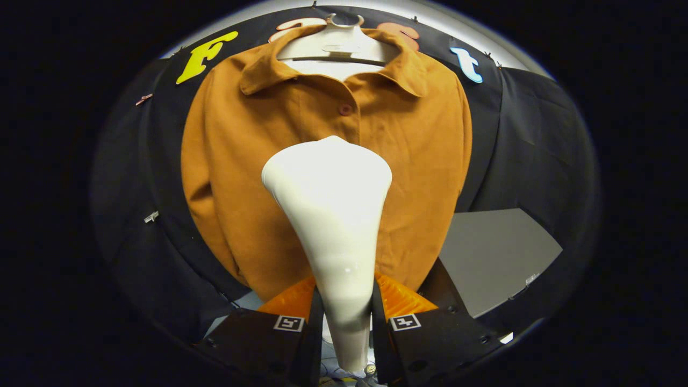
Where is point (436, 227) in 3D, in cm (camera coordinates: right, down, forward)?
(13.9, 4.7, 25.0)

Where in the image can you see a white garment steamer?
(330,215)

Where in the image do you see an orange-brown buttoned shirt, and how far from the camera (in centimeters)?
(252,161), 17.3 centimeters

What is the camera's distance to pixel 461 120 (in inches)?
7.67

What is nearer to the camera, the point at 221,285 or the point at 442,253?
the point at 442,253

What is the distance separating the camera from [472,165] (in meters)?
0.782

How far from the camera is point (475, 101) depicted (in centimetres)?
56.9

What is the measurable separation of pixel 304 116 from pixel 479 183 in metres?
1.117

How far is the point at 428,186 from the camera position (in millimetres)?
226

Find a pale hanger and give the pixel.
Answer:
(344, 40)

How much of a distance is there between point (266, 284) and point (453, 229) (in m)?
0.411

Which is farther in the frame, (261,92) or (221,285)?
(221,285)

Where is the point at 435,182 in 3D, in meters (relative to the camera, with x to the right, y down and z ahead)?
(0.122, -0.030, 0.224)

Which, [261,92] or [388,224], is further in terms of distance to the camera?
[388,224]

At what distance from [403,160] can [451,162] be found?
76 millimetres

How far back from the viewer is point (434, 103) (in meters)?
0.180

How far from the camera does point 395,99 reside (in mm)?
170

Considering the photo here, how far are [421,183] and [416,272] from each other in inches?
7.52

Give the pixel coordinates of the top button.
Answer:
(345, 109)

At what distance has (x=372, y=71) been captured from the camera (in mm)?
146

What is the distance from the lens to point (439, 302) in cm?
24.5
